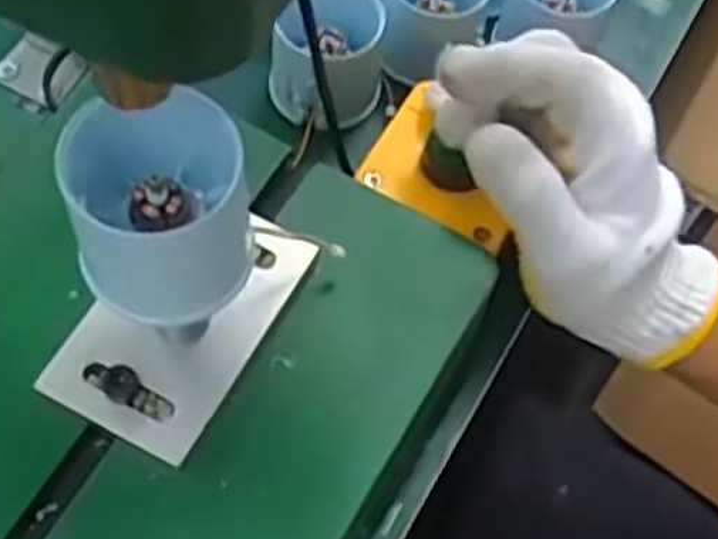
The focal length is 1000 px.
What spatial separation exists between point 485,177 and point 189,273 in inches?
5.21

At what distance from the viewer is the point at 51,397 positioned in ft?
1.135

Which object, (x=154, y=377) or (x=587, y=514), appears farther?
(x=587, y=514)

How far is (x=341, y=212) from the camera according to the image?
395 millimetres

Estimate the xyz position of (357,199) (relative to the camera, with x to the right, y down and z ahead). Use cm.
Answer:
(-0.1, -2.8, 40.2)

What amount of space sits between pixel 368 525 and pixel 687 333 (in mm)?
158

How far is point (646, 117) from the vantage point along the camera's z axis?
40.4 cm

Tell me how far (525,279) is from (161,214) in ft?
0.571

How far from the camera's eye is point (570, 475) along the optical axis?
0.601 metres

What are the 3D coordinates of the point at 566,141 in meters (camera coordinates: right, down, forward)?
(0.079, -0.049, 0.389)

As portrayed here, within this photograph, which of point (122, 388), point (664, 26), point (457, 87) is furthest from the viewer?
point (664, 26)

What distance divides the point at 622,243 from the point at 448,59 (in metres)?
0.098

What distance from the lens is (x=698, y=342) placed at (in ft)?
1.411

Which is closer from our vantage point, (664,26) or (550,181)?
(550,181)

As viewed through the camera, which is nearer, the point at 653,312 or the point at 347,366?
the point at 347,366

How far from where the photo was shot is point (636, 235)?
1.292 ft

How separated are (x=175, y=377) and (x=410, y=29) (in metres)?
0.222

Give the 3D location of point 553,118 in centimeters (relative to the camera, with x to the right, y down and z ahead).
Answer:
(7.3, -5.6, 38.1)

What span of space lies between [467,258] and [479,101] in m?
0.059

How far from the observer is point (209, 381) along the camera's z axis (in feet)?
1.157

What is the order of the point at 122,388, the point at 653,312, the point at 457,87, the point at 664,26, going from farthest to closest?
the point at 664,26
the point at 653,312
the point at 457,87
the point at 122,388

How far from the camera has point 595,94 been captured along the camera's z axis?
390mm

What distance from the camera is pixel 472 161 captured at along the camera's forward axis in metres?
0.383
